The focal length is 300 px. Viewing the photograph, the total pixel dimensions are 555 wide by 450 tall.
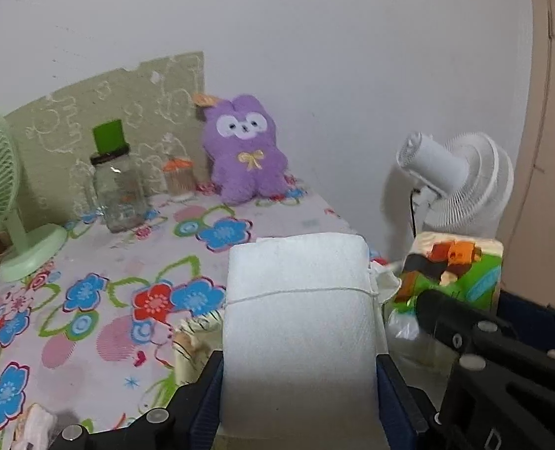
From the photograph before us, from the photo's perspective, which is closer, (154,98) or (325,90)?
(154,98)

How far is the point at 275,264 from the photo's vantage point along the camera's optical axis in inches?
5.00

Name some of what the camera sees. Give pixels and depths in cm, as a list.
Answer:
- floral-clothed table (63, 330): 28.8 cm

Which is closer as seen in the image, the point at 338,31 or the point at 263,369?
the point at 263,369

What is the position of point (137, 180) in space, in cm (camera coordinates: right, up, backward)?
(-24.1, 8.5, -48.4)

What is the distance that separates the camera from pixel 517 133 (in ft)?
2.722

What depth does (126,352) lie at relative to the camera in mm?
262

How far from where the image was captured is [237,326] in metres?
0.110

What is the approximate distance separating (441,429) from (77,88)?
0.686 metres

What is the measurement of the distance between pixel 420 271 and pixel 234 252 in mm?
89

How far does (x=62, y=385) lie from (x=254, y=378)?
27.0 cm

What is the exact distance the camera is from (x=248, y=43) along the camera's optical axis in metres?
0.540

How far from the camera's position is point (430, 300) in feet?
0.357

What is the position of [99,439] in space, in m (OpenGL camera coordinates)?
(-0.052, -0.056, -0.058)

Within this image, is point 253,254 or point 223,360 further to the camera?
point 253,254

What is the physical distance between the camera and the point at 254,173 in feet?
1.695

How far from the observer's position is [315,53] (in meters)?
0.587

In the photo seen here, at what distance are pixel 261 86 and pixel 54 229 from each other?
1.664 feet
